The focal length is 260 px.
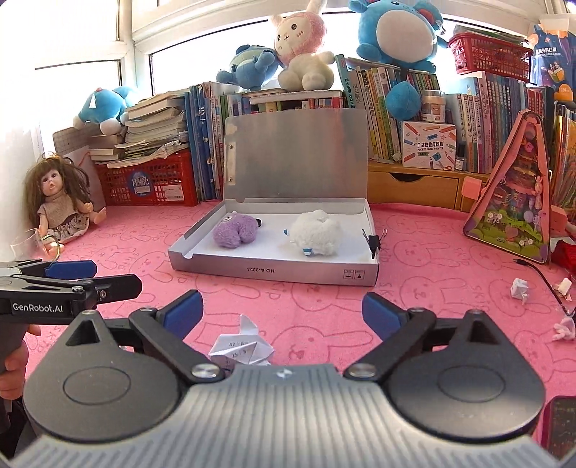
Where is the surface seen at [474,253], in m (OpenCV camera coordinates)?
(0.314, 0.041, 0.364)

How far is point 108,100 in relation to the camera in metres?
0.56

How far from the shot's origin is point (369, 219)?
0.43 meters

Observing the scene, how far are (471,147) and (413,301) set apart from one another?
1.264 ft

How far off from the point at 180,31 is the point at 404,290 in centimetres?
95.7

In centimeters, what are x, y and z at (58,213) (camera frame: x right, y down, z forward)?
(-56.7, -3.9, 49.5)

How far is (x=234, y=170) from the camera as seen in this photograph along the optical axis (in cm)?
58.5

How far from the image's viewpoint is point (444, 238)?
1.367ft

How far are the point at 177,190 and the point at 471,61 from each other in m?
0.78

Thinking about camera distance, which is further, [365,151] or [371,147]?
[371,147]

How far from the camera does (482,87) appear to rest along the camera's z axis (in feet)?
1.28

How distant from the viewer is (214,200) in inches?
25.49

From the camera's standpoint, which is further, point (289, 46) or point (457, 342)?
point (289, 46)

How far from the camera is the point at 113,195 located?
0.73 metres

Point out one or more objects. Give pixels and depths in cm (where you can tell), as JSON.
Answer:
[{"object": "wooden drawer shelf", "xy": [414, 184], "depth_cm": 50.9}, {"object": "black binder clip", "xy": [374, 243], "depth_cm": 35.6}, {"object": "silver box", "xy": [274, 271], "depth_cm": 34.7}, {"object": "pink toy house", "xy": [518, 202]}, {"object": "purple plush", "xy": [234, 232], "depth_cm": 43.6}, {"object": "doll", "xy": [61, 202], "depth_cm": 50.3}]

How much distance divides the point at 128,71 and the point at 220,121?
0.57m

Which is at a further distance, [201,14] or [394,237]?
[201,14]

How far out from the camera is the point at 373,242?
35.9 cm
